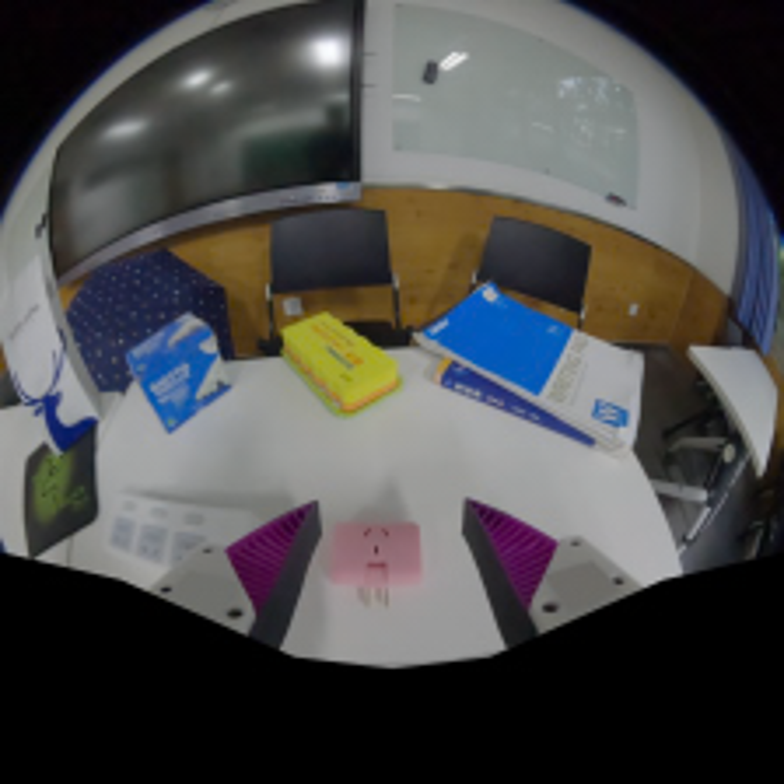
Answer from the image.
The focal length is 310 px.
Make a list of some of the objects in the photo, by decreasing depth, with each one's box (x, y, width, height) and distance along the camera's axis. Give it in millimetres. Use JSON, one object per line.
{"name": "black chair", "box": [472, 217, 120, 109], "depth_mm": 1006}
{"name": "black chair", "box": [259, 210, 151, 144], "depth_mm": 976}
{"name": "thick blue book", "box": [424, 284, 150, 112], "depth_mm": 402}
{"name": "thick blue book", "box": [434, 360, 161, 84], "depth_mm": 361}
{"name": "yellow box", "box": [280, 312, 119, 101], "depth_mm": 337}
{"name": "blue and white book", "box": [416, 284, 228, 168], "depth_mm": 334}
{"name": "blue box", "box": [126, 315, 105, 115], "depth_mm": 283}
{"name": "pink plug adapter", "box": [329, 522, 91, 80], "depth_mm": 194}

